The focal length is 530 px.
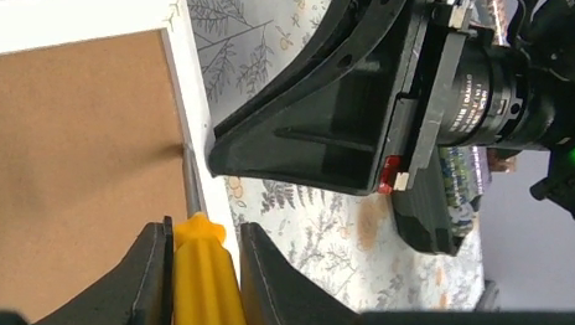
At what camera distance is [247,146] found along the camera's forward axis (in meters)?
0.25

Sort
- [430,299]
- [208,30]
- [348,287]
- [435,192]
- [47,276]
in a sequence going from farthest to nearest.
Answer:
[430,299], [435,192], [348,287], [208,30], [47,276]

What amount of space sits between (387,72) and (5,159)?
6.57 inches

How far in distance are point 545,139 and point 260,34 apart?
0.575 ft

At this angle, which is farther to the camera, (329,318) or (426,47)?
(426,47)

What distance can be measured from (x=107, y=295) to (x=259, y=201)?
9.76 inches

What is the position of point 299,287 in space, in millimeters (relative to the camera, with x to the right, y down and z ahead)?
(2, 22, 95)

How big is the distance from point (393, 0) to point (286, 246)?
0.18 m

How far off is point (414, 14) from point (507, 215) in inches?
27.29

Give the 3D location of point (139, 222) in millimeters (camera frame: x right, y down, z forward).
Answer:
(-63, 26, 220)

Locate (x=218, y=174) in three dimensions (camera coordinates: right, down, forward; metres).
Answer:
(-0.034, 0.006, 0.257)

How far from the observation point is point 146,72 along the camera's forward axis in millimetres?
224

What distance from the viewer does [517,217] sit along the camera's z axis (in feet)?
2.81

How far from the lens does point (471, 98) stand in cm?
27.5

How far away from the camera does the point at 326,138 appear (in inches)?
10.26

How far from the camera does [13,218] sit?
17.1cm

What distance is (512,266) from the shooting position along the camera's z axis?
0.89 meters

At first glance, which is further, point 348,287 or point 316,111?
point 348,287

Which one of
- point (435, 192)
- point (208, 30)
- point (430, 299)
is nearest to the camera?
point (208, 30)

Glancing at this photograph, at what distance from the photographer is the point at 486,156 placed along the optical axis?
0.55 meters

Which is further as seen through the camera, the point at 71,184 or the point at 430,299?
the point at 430,299

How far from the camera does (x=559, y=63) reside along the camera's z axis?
0.28 m

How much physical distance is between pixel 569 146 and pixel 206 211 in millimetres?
204
